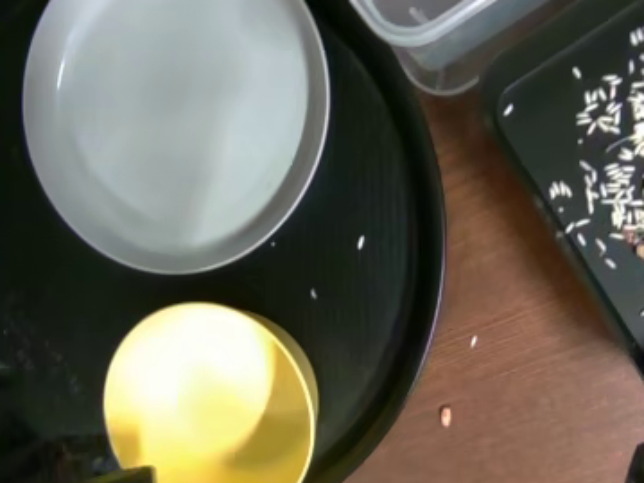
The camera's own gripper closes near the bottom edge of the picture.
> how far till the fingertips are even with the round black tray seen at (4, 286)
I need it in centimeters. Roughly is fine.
Still 26 centimeters.
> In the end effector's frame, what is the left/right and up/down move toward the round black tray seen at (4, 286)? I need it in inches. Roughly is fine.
The sideways and vertical offset from the gripper's axis to the round black tray seen at (4, 286) is 9 inches left and 4 inches down.
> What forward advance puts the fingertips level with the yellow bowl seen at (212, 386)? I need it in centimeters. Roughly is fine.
Around 20 centimeters to go.
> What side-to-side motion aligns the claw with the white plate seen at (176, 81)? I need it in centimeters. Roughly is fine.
About 10 centimeters left.
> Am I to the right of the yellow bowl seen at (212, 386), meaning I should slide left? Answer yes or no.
yes
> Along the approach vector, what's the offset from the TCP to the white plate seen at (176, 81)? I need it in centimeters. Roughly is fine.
27 centimeters forward.
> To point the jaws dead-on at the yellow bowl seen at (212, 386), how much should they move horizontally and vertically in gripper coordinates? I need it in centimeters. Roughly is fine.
To center the yellow bowl seen at (212, 386) on the tool axis, the gripper moves 8 centimeters left and 14 centimeters down.
